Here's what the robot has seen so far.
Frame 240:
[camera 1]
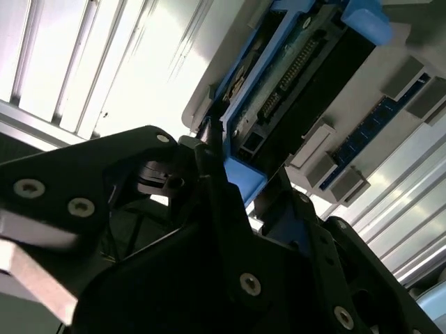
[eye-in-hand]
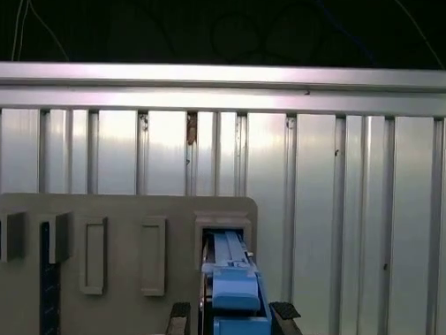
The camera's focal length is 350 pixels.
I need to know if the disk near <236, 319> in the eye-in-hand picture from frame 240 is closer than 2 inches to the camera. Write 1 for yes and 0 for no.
0
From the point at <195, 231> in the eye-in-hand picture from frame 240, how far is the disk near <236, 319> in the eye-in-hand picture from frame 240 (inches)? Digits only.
4.9
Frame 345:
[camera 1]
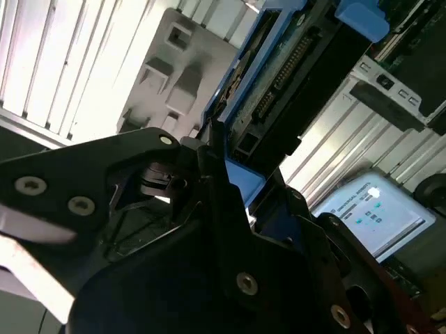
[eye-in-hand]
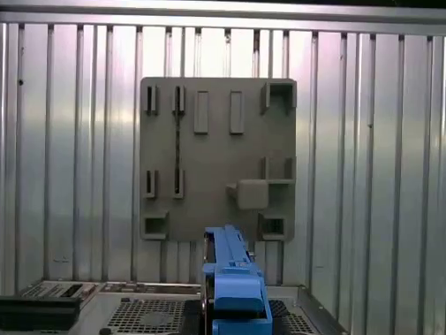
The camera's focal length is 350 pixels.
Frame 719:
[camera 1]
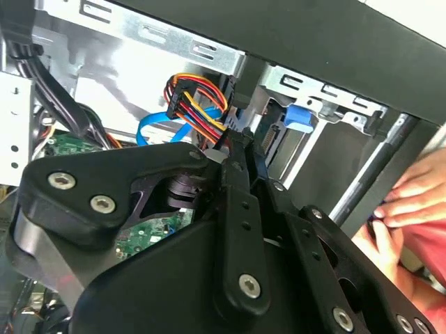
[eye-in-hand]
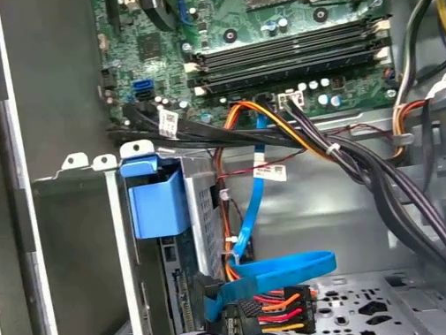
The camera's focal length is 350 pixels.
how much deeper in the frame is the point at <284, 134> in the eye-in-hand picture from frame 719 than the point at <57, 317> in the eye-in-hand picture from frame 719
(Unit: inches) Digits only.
3.1
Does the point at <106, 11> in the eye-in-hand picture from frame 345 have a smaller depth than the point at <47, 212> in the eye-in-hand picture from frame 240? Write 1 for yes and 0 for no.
0
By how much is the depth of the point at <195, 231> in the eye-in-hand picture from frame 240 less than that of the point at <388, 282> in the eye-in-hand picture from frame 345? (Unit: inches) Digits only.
9.5
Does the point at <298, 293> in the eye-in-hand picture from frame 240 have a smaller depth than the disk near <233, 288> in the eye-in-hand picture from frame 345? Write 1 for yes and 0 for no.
0
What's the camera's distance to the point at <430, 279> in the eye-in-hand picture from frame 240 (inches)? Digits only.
11.4
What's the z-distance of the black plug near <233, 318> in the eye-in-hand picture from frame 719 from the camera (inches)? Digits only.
5.3
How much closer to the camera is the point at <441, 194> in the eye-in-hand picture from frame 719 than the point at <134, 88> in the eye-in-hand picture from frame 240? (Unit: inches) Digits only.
2.4
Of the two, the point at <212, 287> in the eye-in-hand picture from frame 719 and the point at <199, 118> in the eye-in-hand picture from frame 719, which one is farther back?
point at <199, 118> in the eye-in-hand picture from frame 719
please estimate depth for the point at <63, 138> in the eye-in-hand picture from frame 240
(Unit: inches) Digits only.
11.0
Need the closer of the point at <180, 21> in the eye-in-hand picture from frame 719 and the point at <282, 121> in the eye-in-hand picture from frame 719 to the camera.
point at <282, 121> in the eye-in-hand picture from frame 719
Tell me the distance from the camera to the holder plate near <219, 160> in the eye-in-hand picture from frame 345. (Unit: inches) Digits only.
18.5
